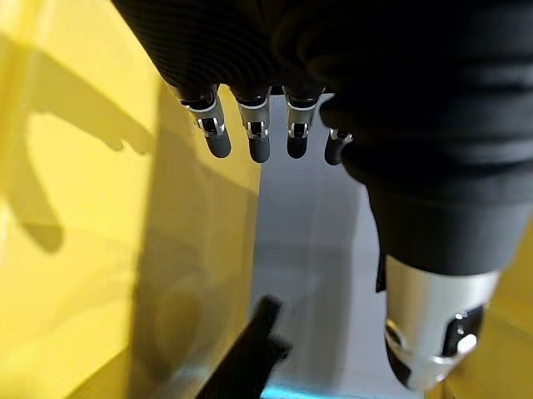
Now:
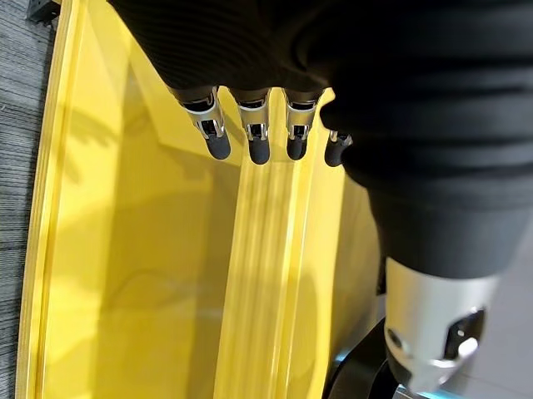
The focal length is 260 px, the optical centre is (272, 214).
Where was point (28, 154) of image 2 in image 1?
out of view
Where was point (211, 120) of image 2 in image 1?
on the gripper
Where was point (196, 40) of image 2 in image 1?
on the gripper
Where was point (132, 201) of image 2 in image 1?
out of view
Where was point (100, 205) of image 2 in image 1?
out of view
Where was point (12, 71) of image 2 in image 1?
out of view
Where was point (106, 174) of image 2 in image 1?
out of view
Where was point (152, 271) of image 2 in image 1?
out of view
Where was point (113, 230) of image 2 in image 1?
out of view
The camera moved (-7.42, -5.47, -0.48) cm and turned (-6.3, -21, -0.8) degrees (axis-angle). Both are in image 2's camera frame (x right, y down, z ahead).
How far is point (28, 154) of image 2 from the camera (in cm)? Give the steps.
Match in image 1: out of view, so can't triangulate
Estimated depth ~ 43.8 cm
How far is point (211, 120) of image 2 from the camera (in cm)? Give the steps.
Match in image 1: it moves with the camera, so can't triangulate
Estimated depth ~ 13.0 cm
